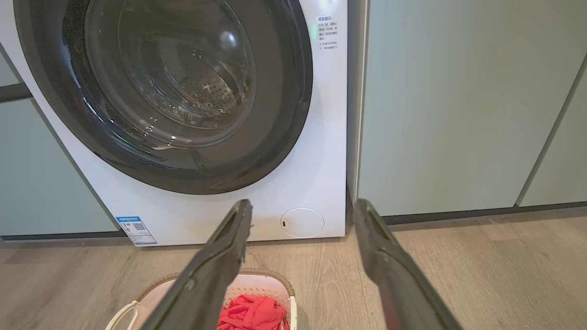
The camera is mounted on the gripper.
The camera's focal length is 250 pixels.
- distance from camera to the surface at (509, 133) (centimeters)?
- Measured from the camera, the surface at (509, 133) is 51.7 cm away.
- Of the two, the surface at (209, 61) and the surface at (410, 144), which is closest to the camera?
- Comparing how far the surface at (209, 61) and the surface at (410, 144) are from the camera, the nearer is the surface at (209, 61).
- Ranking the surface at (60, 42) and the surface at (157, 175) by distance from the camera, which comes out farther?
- Between the surface at (60, 42) and the surface at (157, 175), the object deeper in the scene is the surface at (157, 175).
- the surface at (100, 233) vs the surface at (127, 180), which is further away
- In terms of distance to the camera, between the surface at (100, 233) and the surface at (127, 180) the larger belongs to the surface at (100, 233).
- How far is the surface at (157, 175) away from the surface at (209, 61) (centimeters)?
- The real-world distance between the surface at (157, 175) and the surface at (209, 61) is approximately 26.1 cm.
